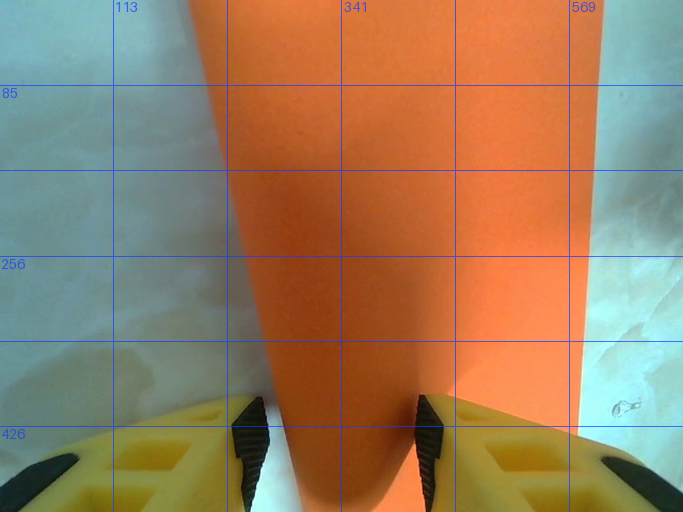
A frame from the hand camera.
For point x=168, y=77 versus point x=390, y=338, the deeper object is point x=390, y=338.
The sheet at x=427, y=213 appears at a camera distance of 90 millimetres.
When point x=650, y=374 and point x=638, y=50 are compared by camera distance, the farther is point x=650, y=374.
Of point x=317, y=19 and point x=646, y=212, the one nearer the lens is point x=317, y=19.
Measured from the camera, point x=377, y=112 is 80 millimetres away.
